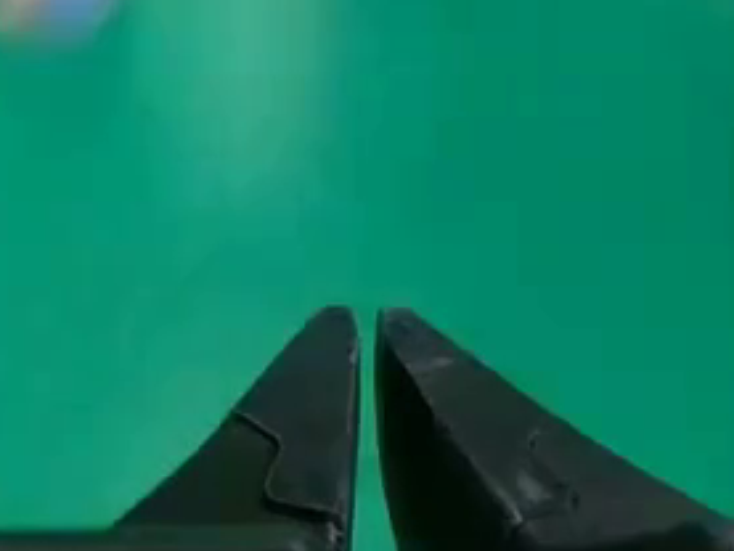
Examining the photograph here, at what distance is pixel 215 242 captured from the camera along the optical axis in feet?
1.208

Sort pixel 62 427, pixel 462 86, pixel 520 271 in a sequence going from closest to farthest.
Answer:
pixel 62 427 → pixel 520 271 → pixel 462 86

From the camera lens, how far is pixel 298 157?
394 millimetres

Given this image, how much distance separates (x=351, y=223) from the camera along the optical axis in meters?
0.378

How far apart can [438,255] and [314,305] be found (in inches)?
2.31

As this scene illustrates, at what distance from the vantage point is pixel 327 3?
0.445 meters

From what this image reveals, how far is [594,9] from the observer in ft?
1.492

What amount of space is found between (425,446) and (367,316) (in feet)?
0.903

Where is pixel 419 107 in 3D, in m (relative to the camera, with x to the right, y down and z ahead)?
(0.024, -0.081, 0.413)

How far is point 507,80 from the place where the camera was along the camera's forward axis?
1.398 feet

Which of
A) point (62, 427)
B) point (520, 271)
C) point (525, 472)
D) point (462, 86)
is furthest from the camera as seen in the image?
point (462, 86)

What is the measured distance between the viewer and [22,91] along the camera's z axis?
40.2cm

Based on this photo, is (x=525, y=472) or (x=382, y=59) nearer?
(x=525, y=472)

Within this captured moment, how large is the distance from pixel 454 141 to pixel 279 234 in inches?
3.77

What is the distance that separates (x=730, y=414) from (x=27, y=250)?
11.49 inches

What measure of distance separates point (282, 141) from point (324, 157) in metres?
0.022

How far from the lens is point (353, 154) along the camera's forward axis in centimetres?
39.7

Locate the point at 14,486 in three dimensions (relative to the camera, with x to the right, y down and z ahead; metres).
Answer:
(-0.130, 0.077, 0.311)

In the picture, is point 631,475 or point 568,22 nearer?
point 631,475

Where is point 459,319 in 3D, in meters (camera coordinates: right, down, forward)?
(0.037, 0.017, 0.359)

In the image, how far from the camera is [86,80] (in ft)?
1.339

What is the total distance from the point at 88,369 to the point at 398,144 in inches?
6.75

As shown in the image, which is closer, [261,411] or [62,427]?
[261,411]
